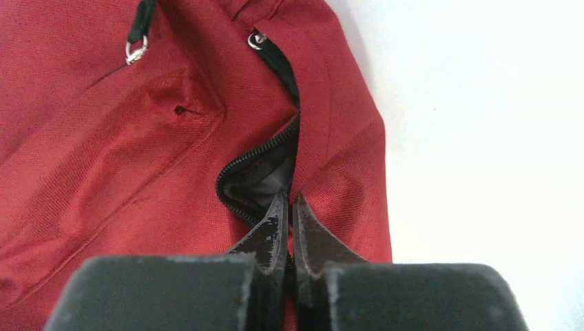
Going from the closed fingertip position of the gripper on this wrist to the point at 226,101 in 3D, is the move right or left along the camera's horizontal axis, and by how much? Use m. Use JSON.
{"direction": "left", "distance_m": 0.036}

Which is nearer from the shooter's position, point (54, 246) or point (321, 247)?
point (321, 247)

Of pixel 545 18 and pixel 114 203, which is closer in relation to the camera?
pixel 545 18

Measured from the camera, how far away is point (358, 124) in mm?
158

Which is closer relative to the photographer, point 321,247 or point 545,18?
point 321,247

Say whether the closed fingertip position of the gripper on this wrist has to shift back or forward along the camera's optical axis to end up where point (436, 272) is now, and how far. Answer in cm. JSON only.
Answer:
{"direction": "back", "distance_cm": 11.7}

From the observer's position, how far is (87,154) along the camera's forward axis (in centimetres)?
16.9

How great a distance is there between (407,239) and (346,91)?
0.324 ft

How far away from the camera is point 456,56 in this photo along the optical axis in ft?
0.514

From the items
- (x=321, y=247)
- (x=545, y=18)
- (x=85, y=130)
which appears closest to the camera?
(x=321, y=247)

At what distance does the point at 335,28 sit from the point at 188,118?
0.095 meters

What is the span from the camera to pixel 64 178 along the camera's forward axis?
6.76 inches

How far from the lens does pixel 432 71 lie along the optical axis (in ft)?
0.532

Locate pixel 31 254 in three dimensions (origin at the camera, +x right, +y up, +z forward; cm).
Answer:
(-17.1, -5.7, 19.1)

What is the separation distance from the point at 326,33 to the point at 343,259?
12.4 centimetres

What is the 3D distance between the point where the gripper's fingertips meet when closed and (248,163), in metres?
0.032

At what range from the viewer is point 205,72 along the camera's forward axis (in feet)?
0.542

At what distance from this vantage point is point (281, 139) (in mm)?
156

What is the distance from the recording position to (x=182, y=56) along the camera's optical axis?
166 millimetres

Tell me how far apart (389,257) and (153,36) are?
0.183 metres

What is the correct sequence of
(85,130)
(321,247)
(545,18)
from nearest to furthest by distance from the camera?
(321,247)
(545,18)
(85,130)

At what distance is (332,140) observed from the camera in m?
0.153

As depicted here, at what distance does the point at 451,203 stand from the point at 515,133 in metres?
0.049

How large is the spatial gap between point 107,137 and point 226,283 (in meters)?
0.172

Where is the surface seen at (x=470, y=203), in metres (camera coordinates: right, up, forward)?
(0.099, -0.021, 0.167)

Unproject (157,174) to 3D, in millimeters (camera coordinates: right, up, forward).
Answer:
(-82, -5, 177)

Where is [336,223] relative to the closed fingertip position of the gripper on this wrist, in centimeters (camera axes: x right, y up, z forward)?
(2.3, -1.2, 0.0)
